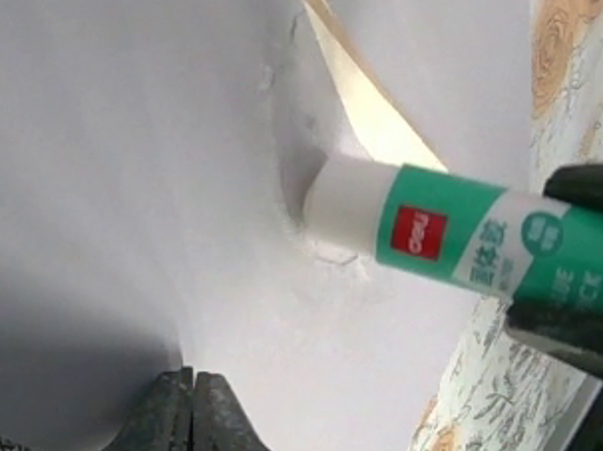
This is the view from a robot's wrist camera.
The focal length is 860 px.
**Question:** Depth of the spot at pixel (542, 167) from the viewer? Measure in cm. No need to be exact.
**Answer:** 30 cm.

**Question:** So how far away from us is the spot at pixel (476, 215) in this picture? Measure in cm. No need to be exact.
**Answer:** 15 cm.

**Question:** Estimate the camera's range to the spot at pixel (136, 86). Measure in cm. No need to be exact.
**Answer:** 12 cm.

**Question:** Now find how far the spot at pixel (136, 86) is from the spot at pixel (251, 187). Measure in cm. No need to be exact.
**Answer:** 4 cm.

